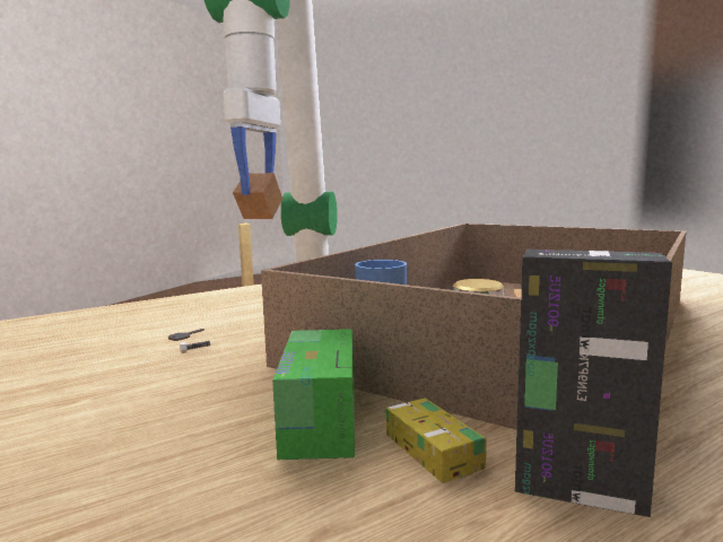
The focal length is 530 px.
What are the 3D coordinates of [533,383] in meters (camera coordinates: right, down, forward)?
(0.118, 0.077, 0.360)

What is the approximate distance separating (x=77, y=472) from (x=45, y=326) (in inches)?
19.98

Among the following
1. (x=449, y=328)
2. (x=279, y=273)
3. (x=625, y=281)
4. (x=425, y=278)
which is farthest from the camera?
(x=425, y=278)

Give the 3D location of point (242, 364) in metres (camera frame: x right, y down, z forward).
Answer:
(-0.148, 0.116, 0.651)

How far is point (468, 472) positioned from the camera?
402 millimetres

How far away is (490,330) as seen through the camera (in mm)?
469

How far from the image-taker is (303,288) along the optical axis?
58.6 centimetres

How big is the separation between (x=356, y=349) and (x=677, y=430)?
0.999ft

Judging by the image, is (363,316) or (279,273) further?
(279,273)

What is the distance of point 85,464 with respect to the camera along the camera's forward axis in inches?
16.95

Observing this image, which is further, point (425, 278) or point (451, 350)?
point (425, 278)

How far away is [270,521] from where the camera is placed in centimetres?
35.5

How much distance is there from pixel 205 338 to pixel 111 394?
19.9cm

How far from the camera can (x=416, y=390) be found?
0.52m

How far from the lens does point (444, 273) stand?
3.381 feet

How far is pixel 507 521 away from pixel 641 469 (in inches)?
3.69

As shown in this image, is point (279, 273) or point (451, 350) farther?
point (279, 273)

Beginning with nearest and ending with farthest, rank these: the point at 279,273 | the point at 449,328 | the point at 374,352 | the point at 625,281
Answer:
the point at 625,281 < the point at 449,328 < the point at 374,352 < the point at 279,273

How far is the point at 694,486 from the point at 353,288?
1.085 ft

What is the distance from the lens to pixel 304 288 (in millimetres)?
585

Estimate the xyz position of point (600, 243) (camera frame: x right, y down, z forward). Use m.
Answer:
(0.436, -0.050, 0.958)

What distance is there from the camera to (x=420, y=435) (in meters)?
0.41

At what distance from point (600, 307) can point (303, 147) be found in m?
0.77
